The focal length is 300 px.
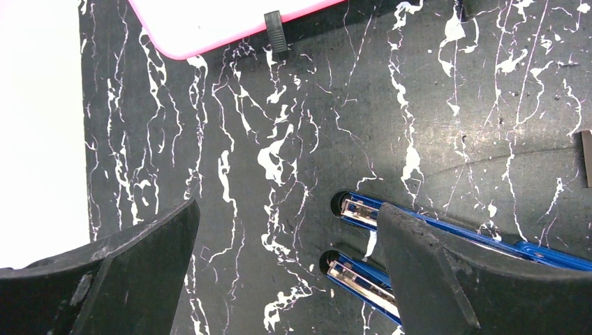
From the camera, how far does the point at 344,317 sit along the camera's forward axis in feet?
0.878

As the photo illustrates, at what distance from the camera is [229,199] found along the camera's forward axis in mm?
307

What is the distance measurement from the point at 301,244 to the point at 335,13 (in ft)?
0.693

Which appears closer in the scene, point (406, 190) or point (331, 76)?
point (406, 190)

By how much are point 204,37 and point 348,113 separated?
142 mm

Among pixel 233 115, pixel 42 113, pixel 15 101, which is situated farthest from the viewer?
pixel 42 113

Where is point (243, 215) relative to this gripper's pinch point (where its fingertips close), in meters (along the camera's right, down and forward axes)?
(-0.045, 0.027, 0.153)

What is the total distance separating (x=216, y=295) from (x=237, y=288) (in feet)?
0.087

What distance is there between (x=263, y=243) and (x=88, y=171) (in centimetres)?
25.5

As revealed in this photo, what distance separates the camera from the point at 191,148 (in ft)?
1.058

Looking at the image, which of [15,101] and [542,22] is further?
[15,101]

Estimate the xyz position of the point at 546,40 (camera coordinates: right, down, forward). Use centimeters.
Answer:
(18.4, -9.4, 21.5)

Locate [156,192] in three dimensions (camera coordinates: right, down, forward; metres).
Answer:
(-0.152, 0.025, 0.340)

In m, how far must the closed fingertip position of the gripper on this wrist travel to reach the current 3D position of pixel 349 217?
0.107

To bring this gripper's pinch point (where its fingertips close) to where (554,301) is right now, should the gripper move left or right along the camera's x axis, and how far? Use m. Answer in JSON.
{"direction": "right", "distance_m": 0.046}

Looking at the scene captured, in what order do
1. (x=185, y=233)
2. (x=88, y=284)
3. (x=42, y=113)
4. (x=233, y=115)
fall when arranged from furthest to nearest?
(x=42, y=113) → (x=233, y=115) → (x=185, y=233) → (x=88, y=284)

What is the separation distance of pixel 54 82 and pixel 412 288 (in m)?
0.465

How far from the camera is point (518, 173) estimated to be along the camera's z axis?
221mm

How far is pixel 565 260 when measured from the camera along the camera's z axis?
204 mm

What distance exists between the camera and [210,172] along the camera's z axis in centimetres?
31.5

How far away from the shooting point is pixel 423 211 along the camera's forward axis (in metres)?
0.244

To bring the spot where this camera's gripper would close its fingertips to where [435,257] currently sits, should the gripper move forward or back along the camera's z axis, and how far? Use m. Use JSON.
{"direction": "back", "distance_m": 0.062}

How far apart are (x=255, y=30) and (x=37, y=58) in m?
0.304

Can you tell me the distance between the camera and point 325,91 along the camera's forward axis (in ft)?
0.891

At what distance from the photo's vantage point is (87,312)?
6.9 cm

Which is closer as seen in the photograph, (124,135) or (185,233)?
(185,233)

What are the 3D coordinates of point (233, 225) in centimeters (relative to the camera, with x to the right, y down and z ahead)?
(-5.8, 5.6, 30.6)
